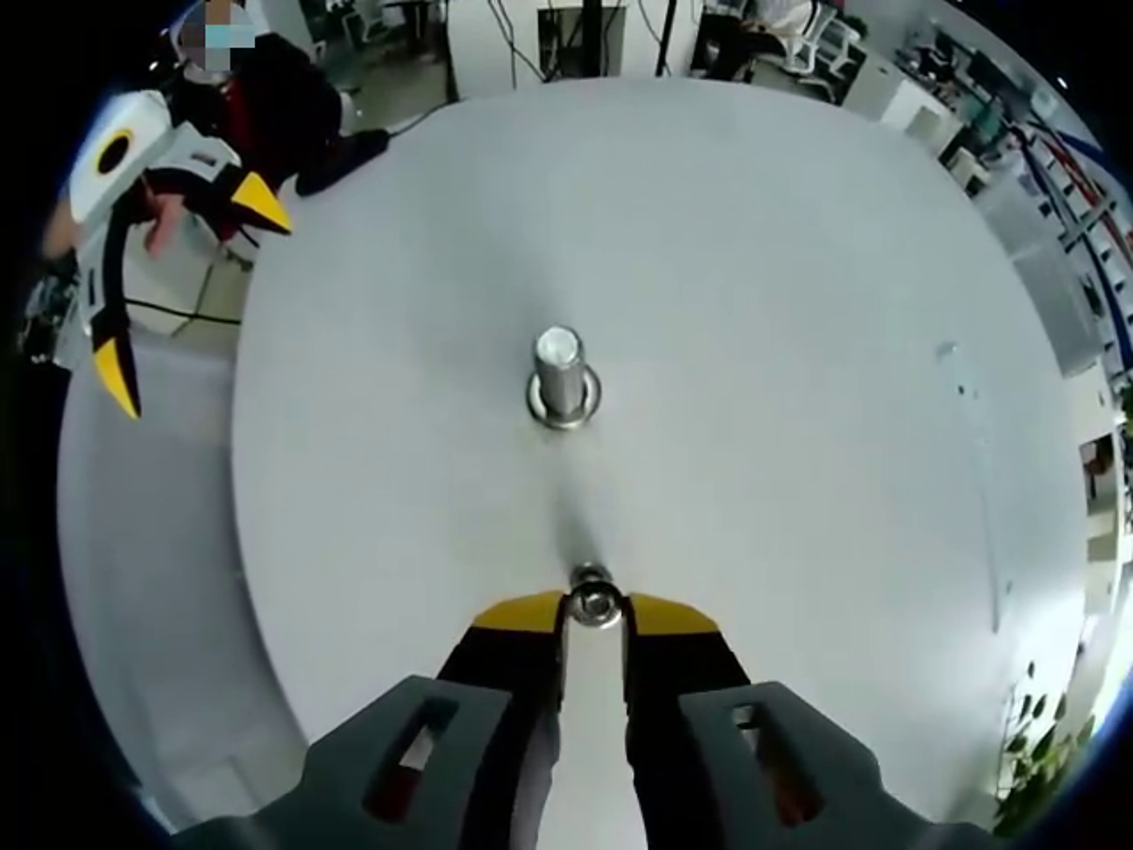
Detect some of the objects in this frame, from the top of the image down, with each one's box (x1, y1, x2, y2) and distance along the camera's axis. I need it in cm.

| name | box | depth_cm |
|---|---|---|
| silver metal cylinder | [535, 326, 586, 421] | 13.2 |
| metal ring | [526, 367, 602, 430] | 18.1 |

